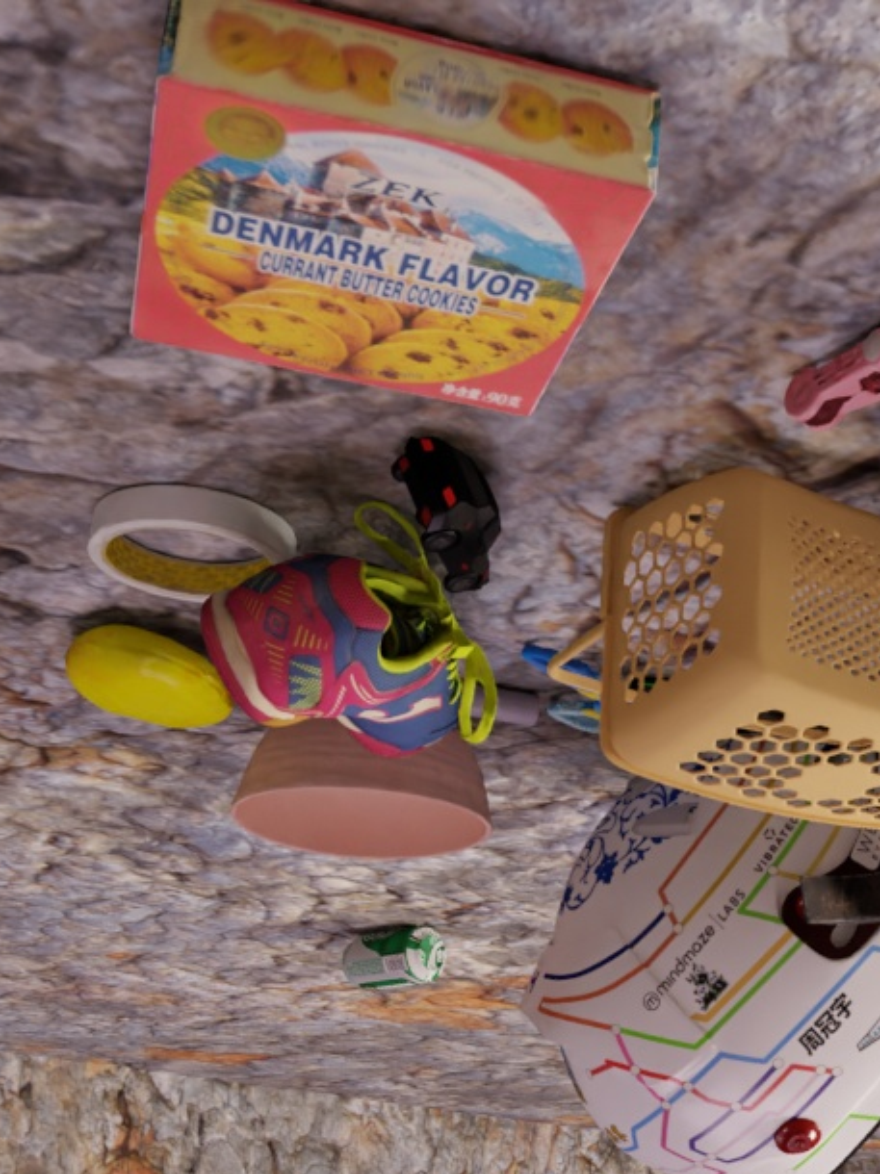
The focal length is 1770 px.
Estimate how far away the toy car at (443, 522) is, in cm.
75.9
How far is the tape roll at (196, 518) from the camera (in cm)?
82.6
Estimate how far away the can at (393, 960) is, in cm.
164.4
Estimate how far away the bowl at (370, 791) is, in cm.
104.5
